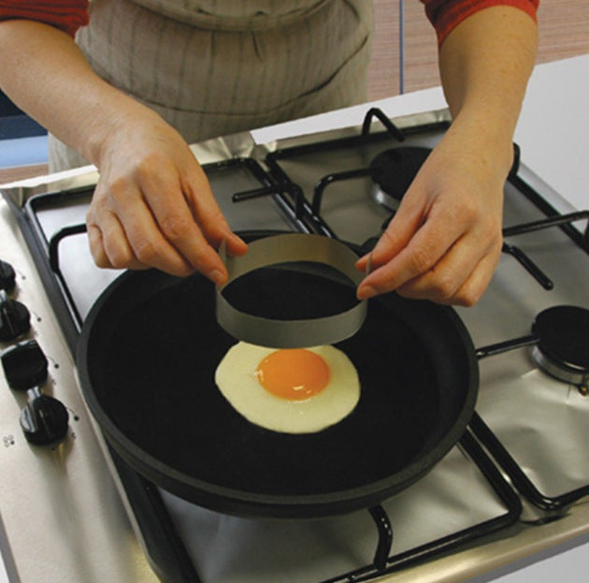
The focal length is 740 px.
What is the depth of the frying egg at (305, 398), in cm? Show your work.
Opposite edges: (214, 383), (360, 389)
Physical size: about 13.3 cm
Size in pixels = sqrt((360 - 214)^2 + (389 - 383)^2) = 146 px
Depth = focal length * physical size / size in pixels = 740 * 13.3 / 146 = 67.4 cm
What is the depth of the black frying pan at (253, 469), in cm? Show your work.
Opposite edges: (77, 368), (474, 409)
Physical size: about 34.6 cm
Size in pixels = sqrt((474 - 77)^2 + (409 - 368)^2) = 399 px
Depth = focal length * physical size / size in pixels = 740 * 34.6 / 399 = 64.2 cm
